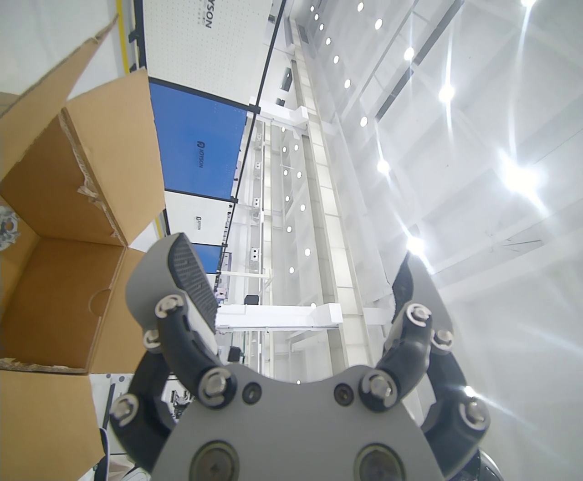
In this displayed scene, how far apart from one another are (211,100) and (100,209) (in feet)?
7.240

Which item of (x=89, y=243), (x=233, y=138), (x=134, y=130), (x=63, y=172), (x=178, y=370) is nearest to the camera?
(x=178, y=370)

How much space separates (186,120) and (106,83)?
2.402m

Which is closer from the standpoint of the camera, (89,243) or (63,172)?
(63,172)

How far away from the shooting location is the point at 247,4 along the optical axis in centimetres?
151.3

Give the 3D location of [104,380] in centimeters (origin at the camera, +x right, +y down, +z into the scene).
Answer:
(-118.2, 85.4, 124.2)

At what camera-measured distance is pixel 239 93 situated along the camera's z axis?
2.033m

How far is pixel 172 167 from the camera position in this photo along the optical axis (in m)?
2.652

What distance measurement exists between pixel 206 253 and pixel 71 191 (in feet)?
14.485

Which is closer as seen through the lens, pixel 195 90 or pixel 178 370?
pixel 178 370

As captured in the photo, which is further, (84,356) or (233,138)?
(233,138)

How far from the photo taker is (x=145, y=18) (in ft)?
4.943

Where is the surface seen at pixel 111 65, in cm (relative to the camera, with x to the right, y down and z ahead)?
(-141.1, -132.2, 151.2)

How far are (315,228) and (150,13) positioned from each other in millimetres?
5382

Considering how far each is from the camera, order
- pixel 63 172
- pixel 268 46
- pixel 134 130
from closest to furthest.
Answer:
1. pixel 63 172
2. pixel 134 130
3. pixel 268 46

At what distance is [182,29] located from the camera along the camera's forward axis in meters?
1.594

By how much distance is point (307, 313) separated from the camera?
18.993 feet

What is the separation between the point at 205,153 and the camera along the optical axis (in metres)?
2.514

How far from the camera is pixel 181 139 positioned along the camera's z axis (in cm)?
234.6

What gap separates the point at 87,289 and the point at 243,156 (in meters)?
2.585

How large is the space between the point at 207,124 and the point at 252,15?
3.339 feet

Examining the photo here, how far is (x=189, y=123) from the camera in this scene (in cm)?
220.4

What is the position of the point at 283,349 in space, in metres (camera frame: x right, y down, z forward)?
(-0.437, 3.450, 6.809)
